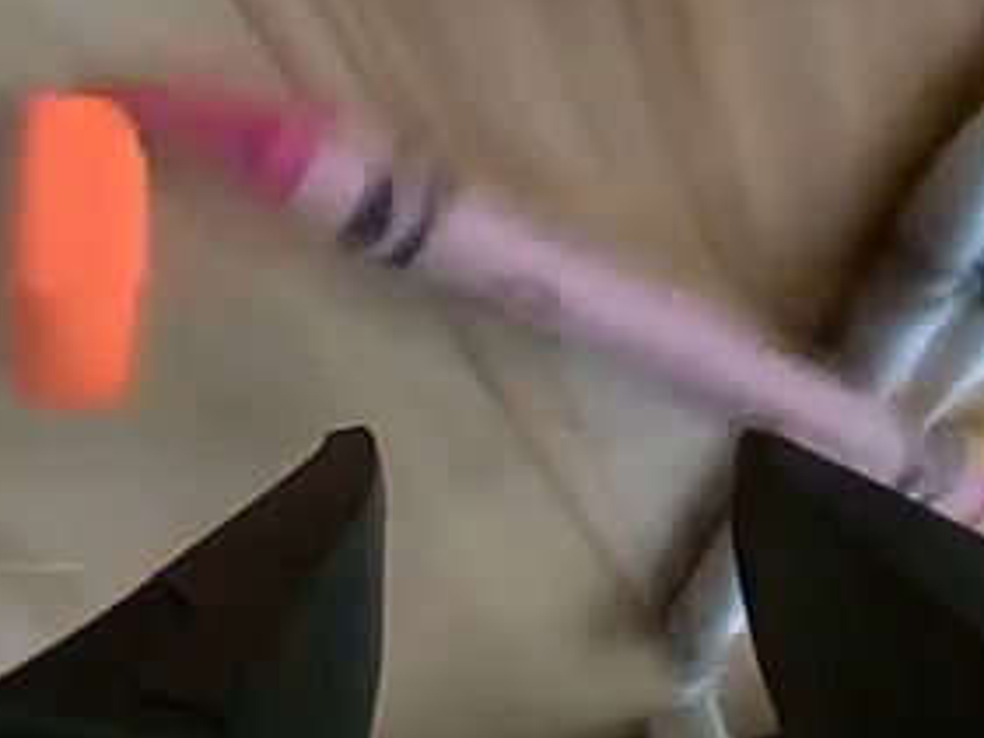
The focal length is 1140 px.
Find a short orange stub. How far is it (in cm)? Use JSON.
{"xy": [71, 246], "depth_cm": 9.0}
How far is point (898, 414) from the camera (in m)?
0.122
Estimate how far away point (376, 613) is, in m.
0.094
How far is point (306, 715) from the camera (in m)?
0.072
